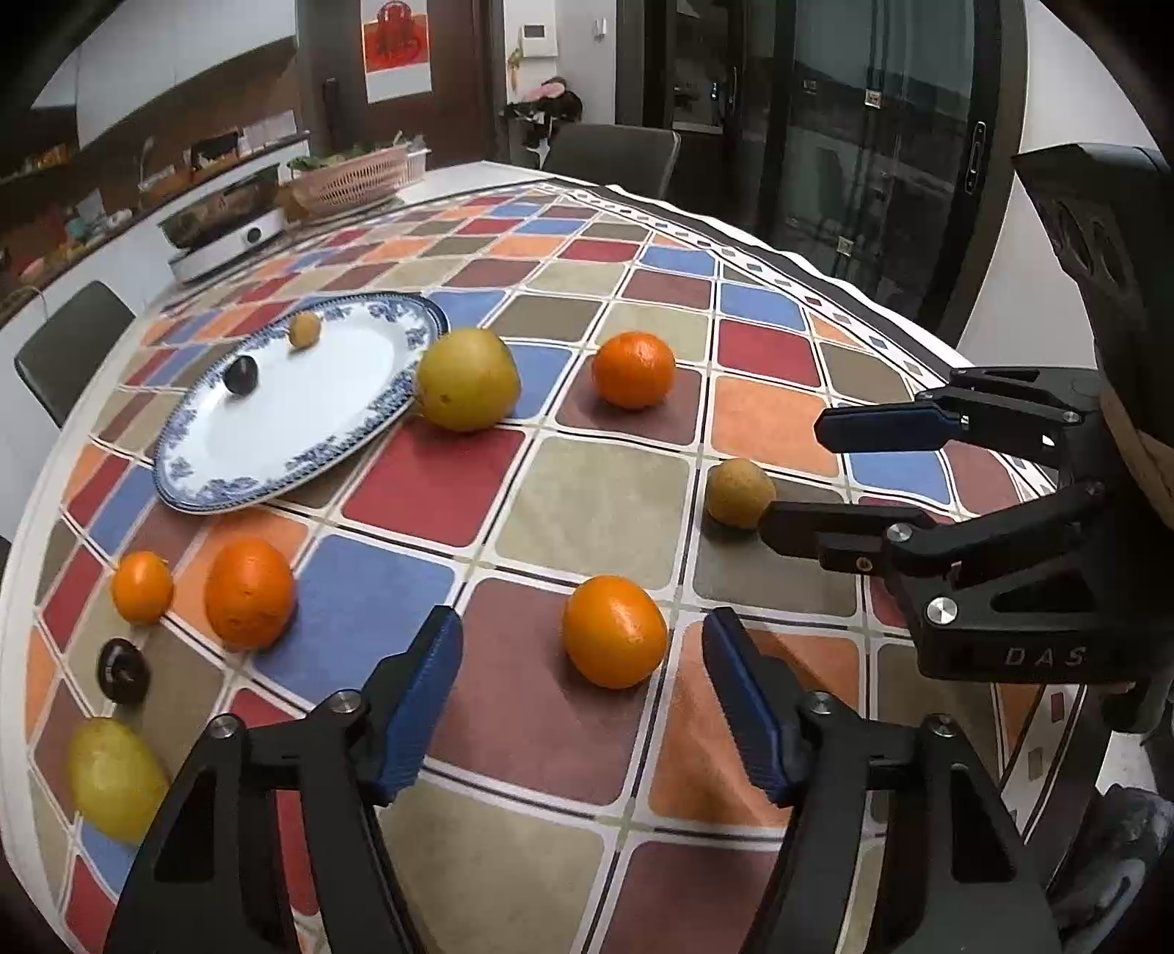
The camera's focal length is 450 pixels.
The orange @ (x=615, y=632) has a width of 3 centimeters.
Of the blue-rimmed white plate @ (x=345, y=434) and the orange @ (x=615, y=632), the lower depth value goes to the orange.
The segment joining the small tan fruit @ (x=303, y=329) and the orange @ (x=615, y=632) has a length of 29 centimeters.
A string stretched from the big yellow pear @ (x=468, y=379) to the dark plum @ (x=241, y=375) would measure 19 centimeters.
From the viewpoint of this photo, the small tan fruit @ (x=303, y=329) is 26 centimeters away.
